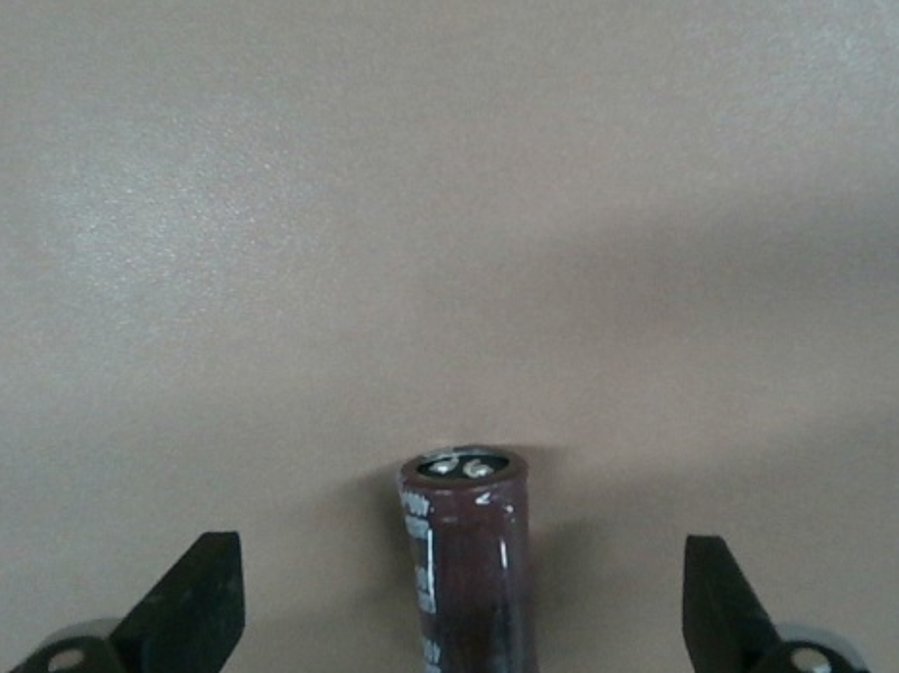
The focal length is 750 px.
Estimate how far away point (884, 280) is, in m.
0.181
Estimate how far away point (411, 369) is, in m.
0.184
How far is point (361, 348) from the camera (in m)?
0.184
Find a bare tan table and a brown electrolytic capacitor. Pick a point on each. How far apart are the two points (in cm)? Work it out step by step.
Bare tan table: pixel (504, 112), depth ≈ 17.9 cm
Brown electrolytic capacitor: pixel (467, 587), depth ≈ 16.0 cm
Difference across the image ≈ 10.6 cm
Depth difference = 17.9 - 16.0 = 1.9 cm
Total distance = √(difference across the image² + depth difference²) = √(10.6² + 1.9²) = 10.8 cm
